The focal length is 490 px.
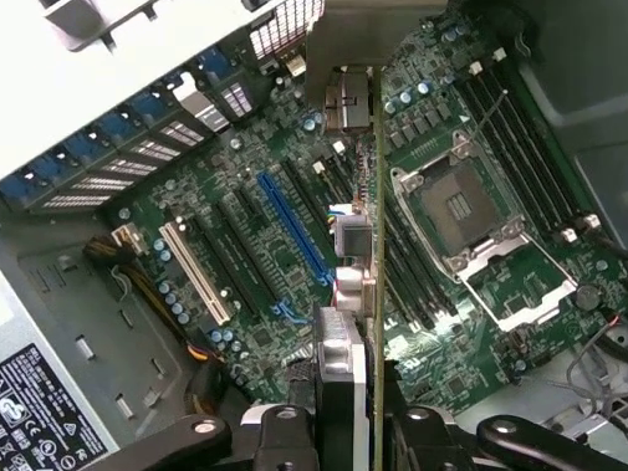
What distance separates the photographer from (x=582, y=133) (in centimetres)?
34.5

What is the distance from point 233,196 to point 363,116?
0.258 metres

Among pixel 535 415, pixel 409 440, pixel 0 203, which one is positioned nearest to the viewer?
pixel 409 440

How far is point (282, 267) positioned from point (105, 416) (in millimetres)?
171

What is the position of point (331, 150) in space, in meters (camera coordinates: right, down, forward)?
(0.013, -0.064, 0.368)

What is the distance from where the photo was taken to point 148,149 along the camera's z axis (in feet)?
0.986

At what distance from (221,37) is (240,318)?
0.222 m

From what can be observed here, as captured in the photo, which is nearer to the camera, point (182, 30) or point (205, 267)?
point (182, 30)

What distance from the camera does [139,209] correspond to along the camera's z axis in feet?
1.224

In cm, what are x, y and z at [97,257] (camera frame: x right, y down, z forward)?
(-13.7, 1.4, 31.0)

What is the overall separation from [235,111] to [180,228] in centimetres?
9.6

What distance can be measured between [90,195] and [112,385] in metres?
0.128

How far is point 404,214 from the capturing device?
0.376 m

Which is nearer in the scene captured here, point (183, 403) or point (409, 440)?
point (409, 440)

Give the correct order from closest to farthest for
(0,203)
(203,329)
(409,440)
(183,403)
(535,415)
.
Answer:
(409,440) → (0,203) → (183,403) → (203,329) → (535,415)

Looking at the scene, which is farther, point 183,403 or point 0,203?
point 183,403

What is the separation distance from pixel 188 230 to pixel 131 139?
4.66 inches

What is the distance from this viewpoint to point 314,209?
365 mm

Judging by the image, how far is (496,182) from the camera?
0.377m

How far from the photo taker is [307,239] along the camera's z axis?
37.3 cm

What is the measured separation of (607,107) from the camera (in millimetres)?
305

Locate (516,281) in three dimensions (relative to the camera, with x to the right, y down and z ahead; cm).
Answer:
(15.9, 3.6, 38.3)

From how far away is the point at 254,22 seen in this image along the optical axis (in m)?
0.231
